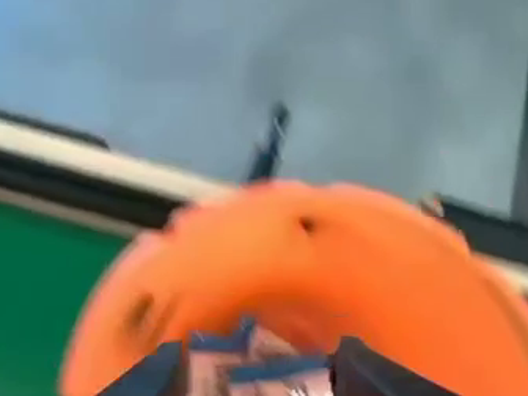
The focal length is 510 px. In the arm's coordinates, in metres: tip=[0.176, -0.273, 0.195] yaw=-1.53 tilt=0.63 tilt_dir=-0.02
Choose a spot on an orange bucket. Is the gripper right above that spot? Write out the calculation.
Orange bucket: at (327, 260)
Where the gripper would land: (222, 393)
Offset right in the picture ~ 0.047 m
Offset up in the picture ~ 0.059 m
Picture right, in the arm's axes = (cos(yaw), sin(yaw)) = (cos(-1.53), sin(-1.53)) = (0.041, -0.999)
Picture up, in the arm's axes = (-sin(yaw), cos(yaw)) = (0.999, 0.041)
Move = offset right * picture right + offset up * picture up = 0.047 * (0.041, -0.999) + 0.059 * (0.999, 0.041) = (0.061, -0.045) m
New position = tip + move = (0.176, -0.273) + (0.061, -0.045) = (0.237, -0.318) m
Length of the move = sqrt(0.061**2 + (-0.045)**2) = 0.076 m
Lined up (within 0.02 m)? 0.076 >= 0.02, so no
